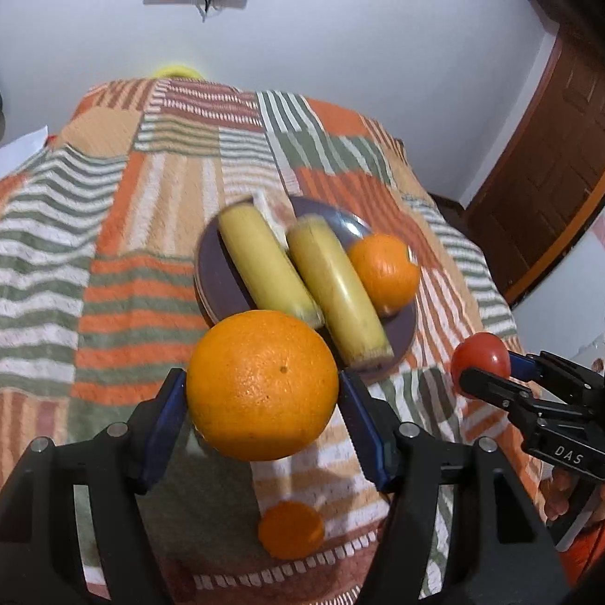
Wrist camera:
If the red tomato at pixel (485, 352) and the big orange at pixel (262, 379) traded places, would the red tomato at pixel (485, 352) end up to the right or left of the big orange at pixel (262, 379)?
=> left
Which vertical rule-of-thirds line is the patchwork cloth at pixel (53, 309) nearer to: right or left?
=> left
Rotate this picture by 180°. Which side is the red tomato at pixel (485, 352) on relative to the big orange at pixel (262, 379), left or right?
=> left
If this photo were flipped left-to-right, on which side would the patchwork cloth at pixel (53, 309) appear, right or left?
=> right
